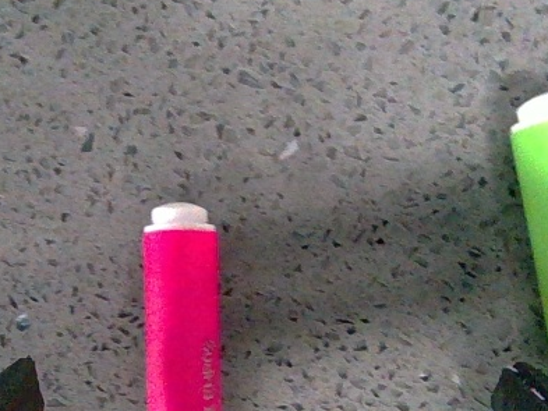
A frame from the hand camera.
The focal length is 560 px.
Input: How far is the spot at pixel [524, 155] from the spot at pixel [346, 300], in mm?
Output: Just about 44 millimetres.
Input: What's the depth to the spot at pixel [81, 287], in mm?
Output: The camera is 119 millimetres from the spot at pixel [81, 287].
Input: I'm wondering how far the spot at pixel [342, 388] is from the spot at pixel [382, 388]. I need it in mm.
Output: Straight line: 8 millimetres.
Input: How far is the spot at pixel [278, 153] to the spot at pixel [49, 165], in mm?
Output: About 52 millimetres.
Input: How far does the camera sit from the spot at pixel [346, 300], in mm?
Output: 118 millimetres, roughly.
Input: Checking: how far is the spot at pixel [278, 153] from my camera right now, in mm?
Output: It's 121 millimetres away.
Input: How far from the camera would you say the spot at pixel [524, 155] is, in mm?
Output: Depth: 113 millimetres.
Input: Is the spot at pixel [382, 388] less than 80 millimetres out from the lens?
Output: No.
